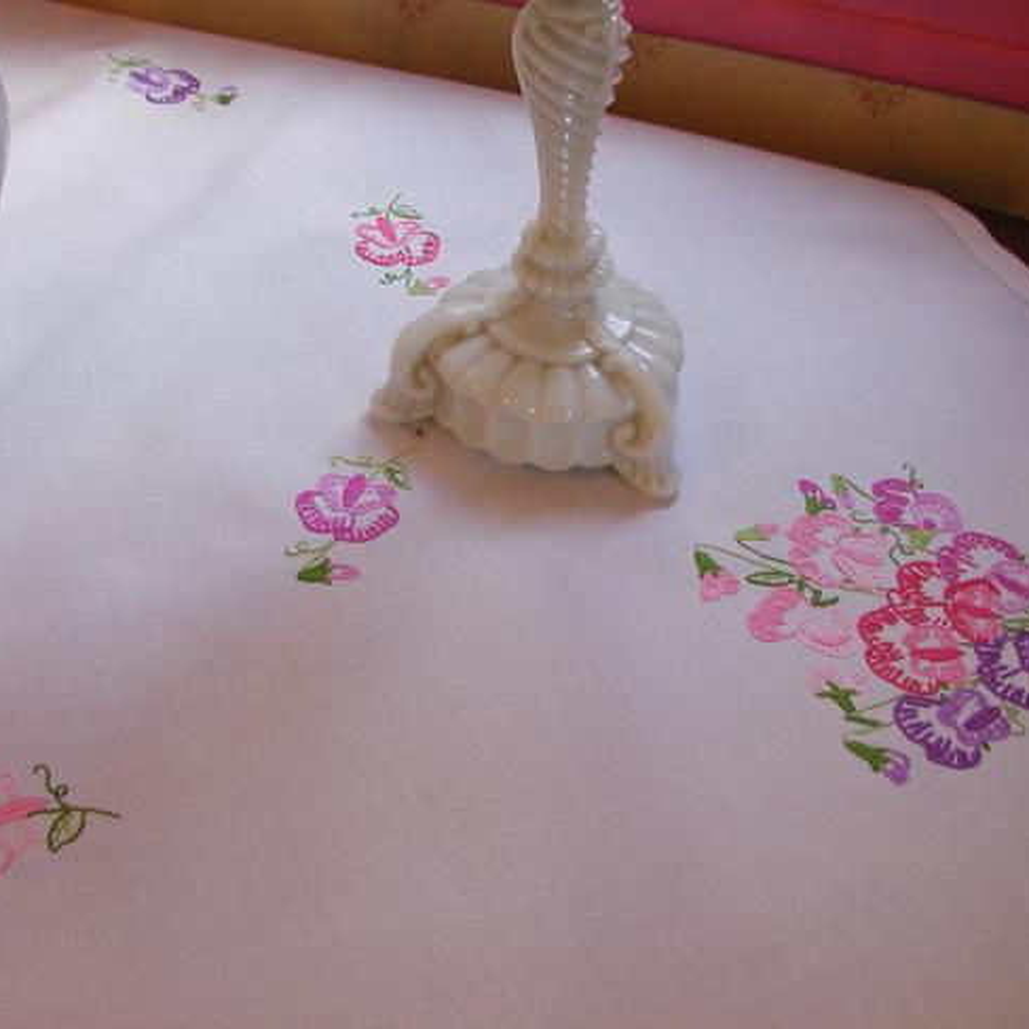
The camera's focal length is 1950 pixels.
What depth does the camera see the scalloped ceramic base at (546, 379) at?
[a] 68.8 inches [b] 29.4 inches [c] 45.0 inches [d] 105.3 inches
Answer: [b]
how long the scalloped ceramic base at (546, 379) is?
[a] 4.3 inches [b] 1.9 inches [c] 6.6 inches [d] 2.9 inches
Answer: [a]
